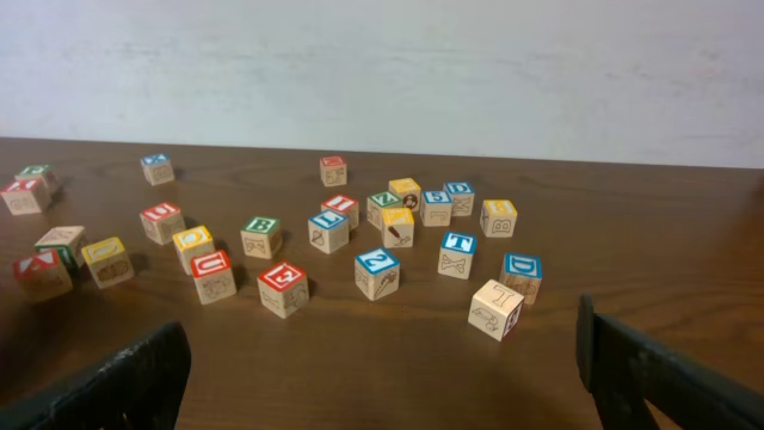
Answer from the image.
Input: Could you tell me whether the blue-lettered cube at (377, 266) would fit into a gap 3 cm wide? Return JSON.
Output: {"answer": false}
Input: Is the red-lettered cube at (282, 281)'s width under 9 cm? Return JSON.
Output: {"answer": true}
Input: please estimate depth for the red-lettered cube at (282, 281)
(in cm) Return JSON.
Output: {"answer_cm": 31.4}
